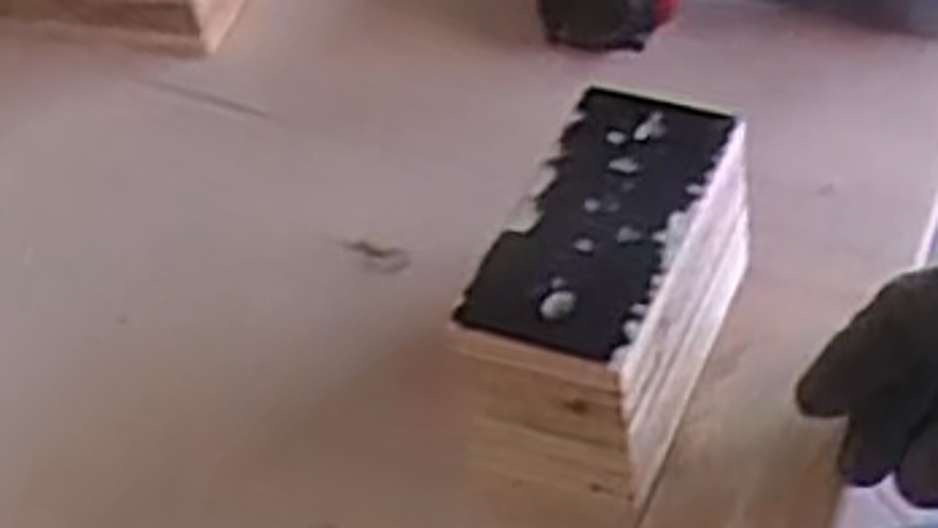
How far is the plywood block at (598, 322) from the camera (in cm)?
54.0
